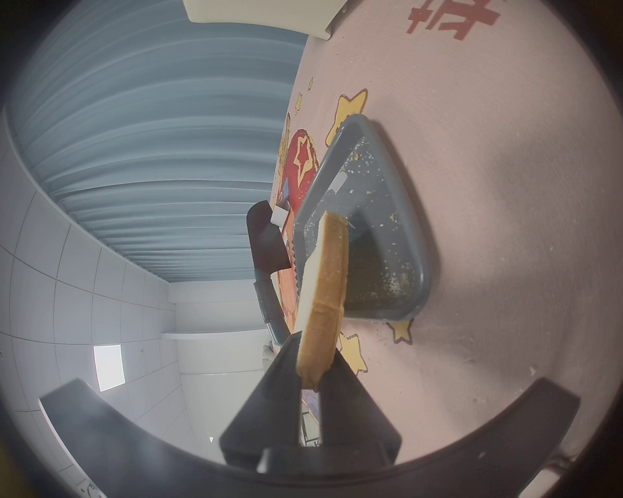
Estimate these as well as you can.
Of the spot at (188, 254) and the spot at (351, 180), the one farther from the camera is the spot at (188, 254).
Along the camera's viewing axis, the spot at (225, 357) is 295.9 centimetres out.
A straight line from the spot at (225, 357) to the spot at (229, 152) would be 383.7 centimetres long.
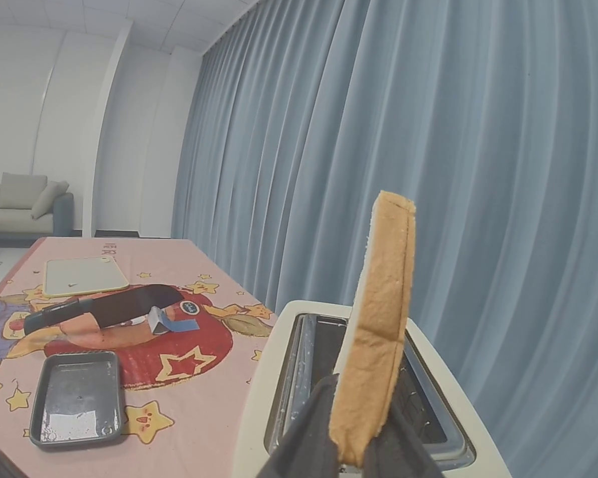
Of the spot at (410, 140) and the spot at (141, 288), the one farther from the camera is the spot at (410, 140).
Along the camera's viewing axis, the spot at (216, 361) is 36.6 centimetres out.
A straight line from the spot at (410, 140) to the spot at (141, 288) would be 86.4 centimetres long.
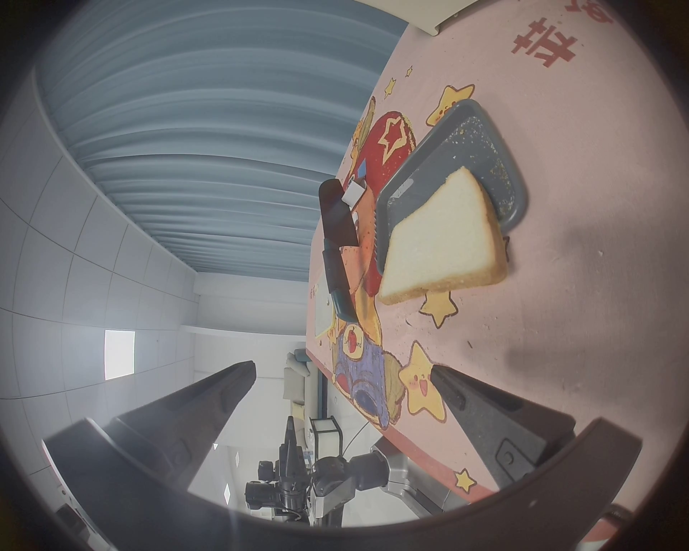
Of the spot at (363, 127) and the spot at (208, 212), the one farther from the camera is the spot at (208, 212).
Along the camera's viewing axis, the spot at (179, 319) is 263.3 centimetres out.
A straight line from the spot at (179, 319) to the spot at (199, 295) would be 71.1 centimetres long.
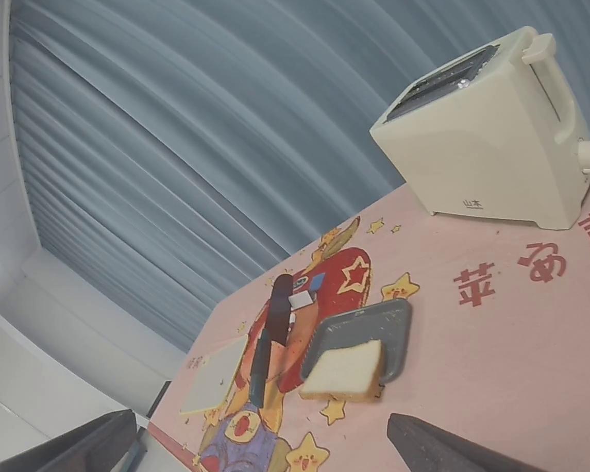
Of the spot at (51, 432) and the spot at (427, 332), the one farther from the camera is the spot at (51, 432).
Along the camera's viewing axis, the spot at (258, 143) is 111.8 centimetres out.
A straight line from the spot at (427, 332) to the spot at (132, 129) would be 149.8 centimetres long.
